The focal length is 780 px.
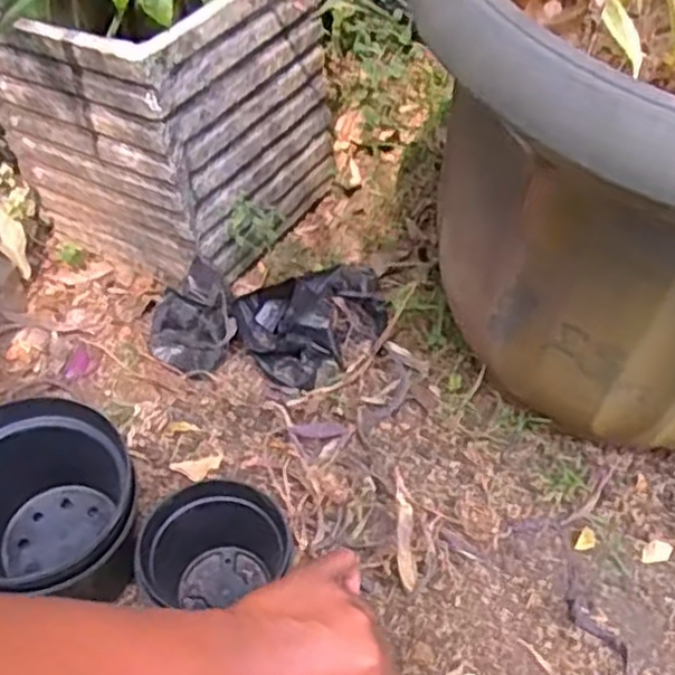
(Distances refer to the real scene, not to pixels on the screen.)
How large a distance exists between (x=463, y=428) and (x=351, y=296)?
9.05 inches

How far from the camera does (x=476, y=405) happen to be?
2.973 ft

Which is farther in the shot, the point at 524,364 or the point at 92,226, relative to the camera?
the point at 92,226

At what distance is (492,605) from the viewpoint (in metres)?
0.71

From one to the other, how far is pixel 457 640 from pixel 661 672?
8.68 inches

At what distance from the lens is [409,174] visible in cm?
121.3

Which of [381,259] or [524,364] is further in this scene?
[381,259]

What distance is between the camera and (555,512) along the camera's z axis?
0.82 meters

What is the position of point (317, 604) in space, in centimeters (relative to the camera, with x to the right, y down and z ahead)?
(-1.2, 16.5, 47.0)

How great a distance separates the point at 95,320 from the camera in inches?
39.33

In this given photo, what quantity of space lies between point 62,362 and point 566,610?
0.64 meters

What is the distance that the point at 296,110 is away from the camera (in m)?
1.03

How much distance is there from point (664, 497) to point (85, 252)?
804mm

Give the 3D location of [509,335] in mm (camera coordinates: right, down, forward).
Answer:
(170, -1, 785)

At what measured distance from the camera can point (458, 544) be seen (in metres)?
0.79

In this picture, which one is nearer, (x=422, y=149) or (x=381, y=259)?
(x=381, y=259)

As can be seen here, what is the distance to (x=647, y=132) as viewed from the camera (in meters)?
0.49

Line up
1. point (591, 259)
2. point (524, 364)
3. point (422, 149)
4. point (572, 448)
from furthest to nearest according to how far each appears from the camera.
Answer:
point (422, 149) > point (572, 448) > point (524, 364) > point (591, 259)

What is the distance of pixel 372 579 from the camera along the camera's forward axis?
745 millimetres

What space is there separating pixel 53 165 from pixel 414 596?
71.4 cm

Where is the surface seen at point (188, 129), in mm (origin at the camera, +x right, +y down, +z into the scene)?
(-164, -227, 868)

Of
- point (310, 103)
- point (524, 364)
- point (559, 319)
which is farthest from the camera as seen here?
point (310, 103)

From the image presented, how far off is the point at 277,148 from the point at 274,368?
30.3cm
